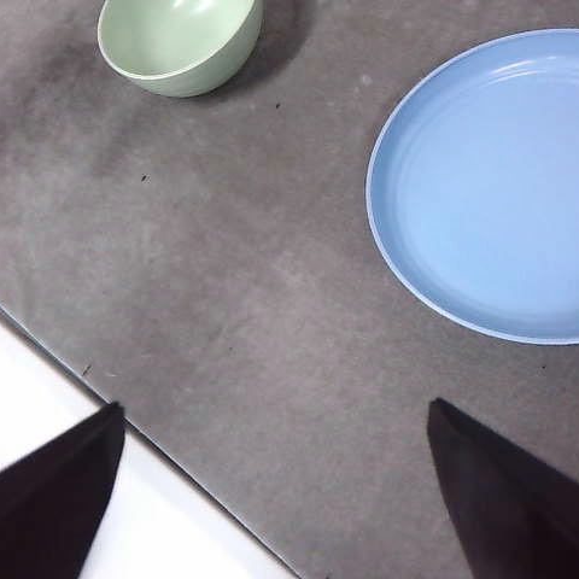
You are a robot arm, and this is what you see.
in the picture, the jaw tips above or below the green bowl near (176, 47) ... below
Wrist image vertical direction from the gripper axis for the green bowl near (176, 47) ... up
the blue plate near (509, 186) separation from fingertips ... 27.9 centimetres
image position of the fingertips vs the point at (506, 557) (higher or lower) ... higher
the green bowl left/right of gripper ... left
